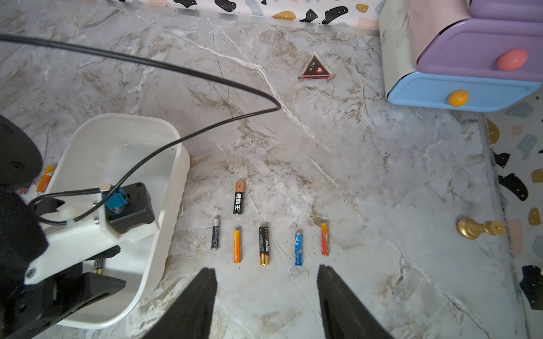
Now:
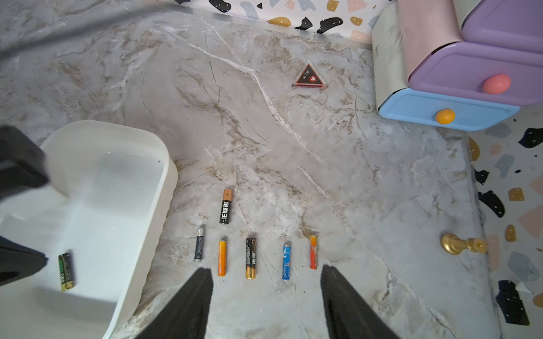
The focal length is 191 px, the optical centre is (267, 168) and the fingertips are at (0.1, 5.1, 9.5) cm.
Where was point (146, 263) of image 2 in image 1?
[163, 251]
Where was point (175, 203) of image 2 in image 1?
[191, 197]
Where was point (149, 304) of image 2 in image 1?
[172, 289]
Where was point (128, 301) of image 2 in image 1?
[149, 285]
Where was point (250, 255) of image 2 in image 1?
[263, 243]
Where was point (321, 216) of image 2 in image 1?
[331, 204]
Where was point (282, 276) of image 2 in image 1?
[295, 262]
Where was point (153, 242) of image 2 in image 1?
[168, 232]
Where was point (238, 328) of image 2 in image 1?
[254, 311]
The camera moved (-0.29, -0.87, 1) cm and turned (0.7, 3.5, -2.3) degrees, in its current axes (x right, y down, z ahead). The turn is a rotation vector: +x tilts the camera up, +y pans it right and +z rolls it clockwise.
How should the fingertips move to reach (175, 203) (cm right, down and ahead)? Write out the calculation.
Same point in image 1: (191, 197)
Lens distortion: small
Without the rotation = (191, 197) rotated by (-0.7, -3.5, 2.3) degrees = (176, 197)
Parallax in y = 197 - 203 = -6 px, too small to triangulate
Depth by eye ≈ 29.2 cm
Right of the camera ≈ -14.2 cm
Down from the camera ≈ 5.1 cm
Offset = (right, down, depth) - fingertips = (-14.2, 5.1, 29.2) - (0.1, 5.1, 9.5) = (-14.3, 0.0, 19.7) cm
Is that point where the fingertips would close? no
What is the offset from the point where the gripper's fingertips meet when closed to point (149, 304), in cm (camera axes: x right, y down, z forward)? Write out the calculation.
Same point in image 1: (172, 289)
Lens distortion: small
Without the rotation = (172, 289) rotated by (-0.7, -3.5, 2.3) degrees = (151, 292)
Parallax in y = 292 - 304 = -12 px
Pixels from centre = 292 - 168 = 124 px
Depth = (focal length · move down - pixels from centre · move ahead) / parallax = (191 · (-0.87) - 124 · 1) / (-12) = (-166.17 - 124) / (-12) = -290.17 / (-12) = 24.2 cm
Right of the camera ≈ -15.0 cm
Down from the camera ≈ 16.1 cm
Offset = (right, down, depth) - fingertips = (-15.0, 16.1, 24.2) - (0.1, 5.1, 9.5) = (-15.1, 11.0, 14.7) cm
Is that point where the fingertips would close? no
